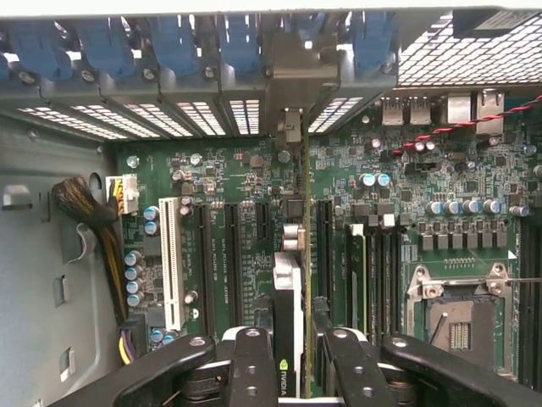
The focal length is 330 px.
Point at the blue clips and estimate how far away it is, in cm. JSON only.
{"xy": [169, 42], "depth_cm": 9.9}
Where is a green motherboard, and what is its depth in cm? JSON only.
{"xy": [237, 169], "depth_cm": 22.3}
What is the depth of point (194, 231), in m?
0.224
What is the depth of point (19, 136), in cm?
14.0
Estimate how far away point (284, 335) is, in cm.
13.2
